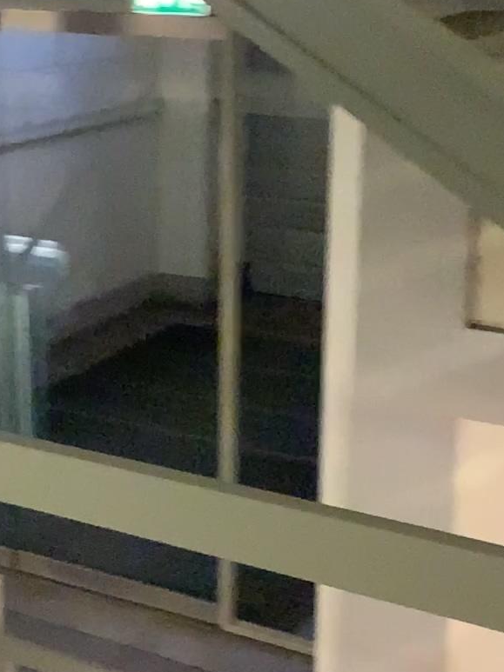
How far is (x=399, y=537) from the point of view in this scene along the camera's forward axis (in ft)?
4.72

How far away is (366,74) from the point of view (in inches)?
141

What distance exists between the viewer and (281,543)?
1.48 meters

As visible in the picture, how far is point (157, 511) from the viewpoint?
1559mm

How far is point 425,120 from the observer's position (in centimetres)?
356

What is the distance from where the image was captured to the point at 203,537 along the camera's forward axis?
1533mm
